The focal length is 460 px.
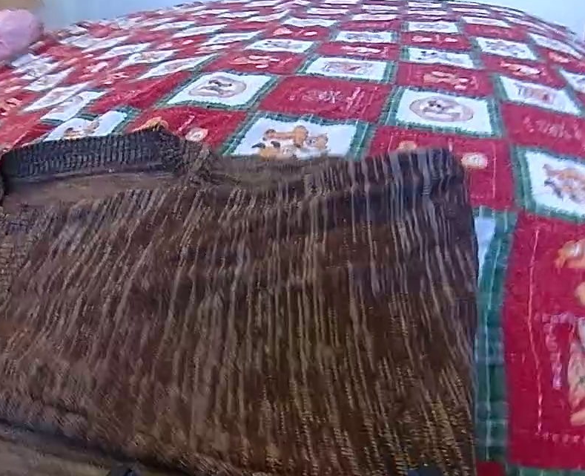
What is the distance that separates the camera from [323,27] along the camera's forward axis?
0.643 meters

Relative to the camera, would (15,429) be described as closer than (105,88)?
Yes

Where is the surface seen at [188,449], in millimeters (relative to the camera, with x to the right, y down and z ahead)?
(-31, 62, 123)

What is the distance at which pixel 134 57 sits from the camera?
0.608 metres

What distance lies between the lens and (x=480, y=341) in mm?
158

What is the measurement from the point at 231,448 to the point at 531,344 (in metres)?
0.117

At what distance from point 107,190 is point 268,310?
0.158 metres

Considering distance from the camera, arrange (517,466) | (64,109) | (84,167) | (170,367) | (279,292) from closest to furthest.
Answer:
1. (517,466)
2. (170,367)
3. (279,292)
4. (84,167)
5. (64,109)

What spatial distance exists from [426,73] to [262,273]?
342 millimetres

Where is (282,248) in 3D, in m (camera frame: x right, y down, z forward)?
(-0.004, 0.004, 0.191)

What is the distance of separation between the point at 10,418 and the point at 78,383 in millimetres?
31

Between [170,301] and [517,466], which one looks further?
[170,301]

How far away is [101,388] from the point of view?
5.65 inches

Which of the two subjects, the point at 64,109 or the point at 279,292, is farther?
the point at 64,109

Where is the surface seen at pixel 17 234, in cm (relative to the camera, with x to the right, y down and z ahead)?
(-15.4, -1.0, 22.5)

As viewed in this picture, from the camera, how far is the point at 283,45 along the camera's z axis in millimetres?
541

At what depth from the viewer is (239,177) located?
250 millimetres

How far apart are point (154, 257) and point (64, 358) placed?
0.060m

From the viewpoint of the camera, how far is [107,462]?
0.398 feet

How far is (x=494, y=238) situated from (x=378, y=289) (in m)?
0.082

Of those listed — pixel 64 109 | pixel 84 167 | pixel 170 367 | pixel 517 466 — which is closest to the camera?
pixel 517 466

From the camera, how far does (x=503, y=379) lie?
0.470 ft

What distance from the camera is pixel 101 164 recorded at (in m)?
0.296
